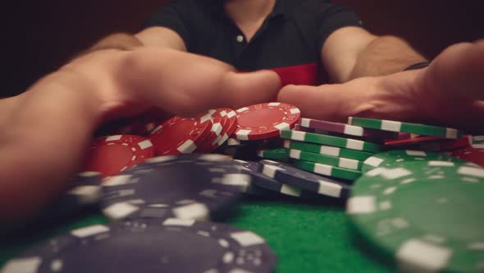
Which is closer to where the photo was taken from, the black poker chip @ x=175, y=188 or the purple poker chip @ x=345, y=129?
the black poker chip
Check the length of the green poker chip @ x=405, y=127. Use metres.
roughly 0.037 metres
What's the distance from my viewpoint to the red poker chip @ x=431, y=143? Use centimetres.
roughly 19.9 centimetres
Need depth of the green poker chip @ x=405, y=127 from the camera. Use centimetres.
roughly 18.5 centimetres
